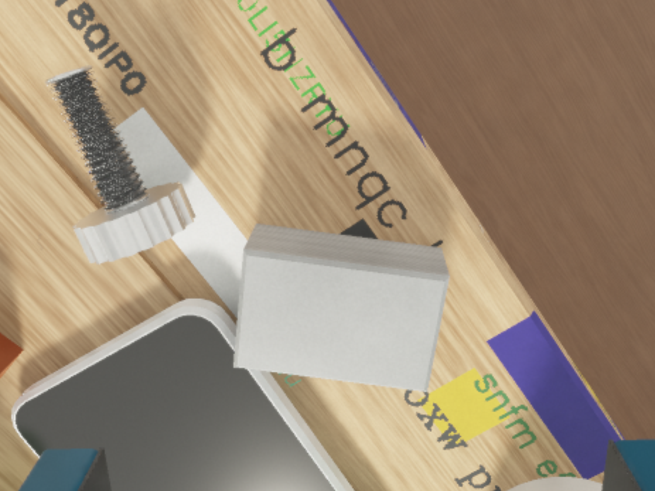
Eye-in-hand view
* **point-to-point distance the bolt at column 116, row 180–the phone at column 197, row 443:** 8.6 cm
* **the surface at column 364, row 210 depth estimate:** 18.3 cm
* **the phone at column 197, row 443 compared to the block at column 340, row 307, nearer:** The block
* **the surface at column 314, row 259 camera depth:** 16.6 cm
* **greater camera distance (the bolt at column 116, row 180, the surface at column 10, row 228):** The surface at column 10, row 228
